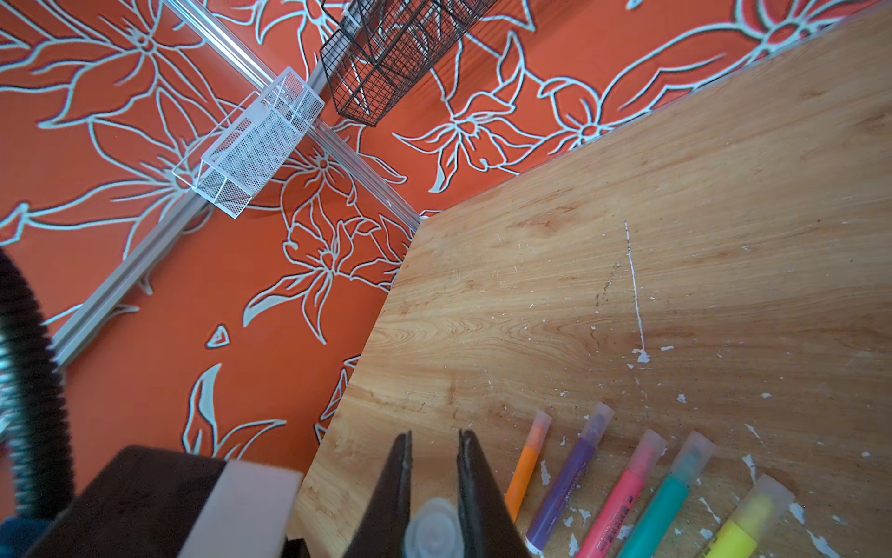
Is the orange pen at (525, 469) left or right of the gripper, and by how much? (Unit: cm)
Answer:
9.0 to the right
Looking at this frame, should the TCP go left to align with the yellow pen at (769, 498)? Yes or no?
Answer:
No
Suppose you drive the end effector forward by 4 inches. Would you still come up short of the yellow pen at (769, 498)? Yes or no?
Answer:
No
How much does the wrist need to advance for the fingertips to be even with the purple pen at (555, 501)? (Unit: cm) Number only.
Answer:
9.6
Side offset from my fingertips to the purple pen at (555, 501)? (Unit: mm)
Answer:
107 to the right
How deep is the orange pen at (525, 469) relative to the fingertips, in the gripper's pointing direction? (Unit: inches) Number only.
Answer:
5.1
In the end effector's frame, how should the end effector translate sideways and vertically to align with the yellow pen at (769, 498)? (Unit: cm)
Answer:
20.6 to the right; 11.6 down
